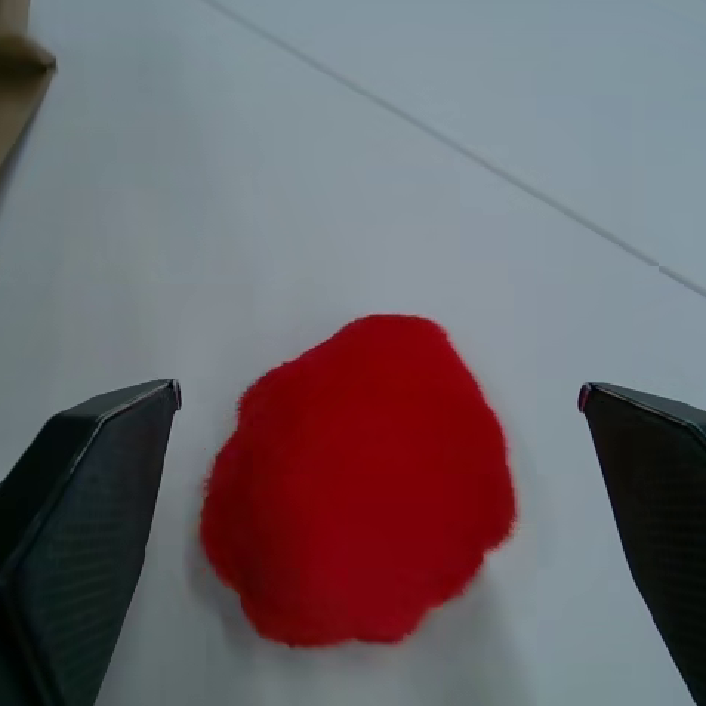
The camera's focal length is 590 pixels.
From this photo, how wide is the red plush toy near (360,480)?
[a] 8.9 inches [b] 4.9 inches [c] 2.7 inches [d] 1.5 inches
[c] 2.7 inches
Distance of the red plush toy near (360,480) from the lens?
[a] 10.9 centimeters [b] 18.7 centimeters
[a] 10.9 centimeters
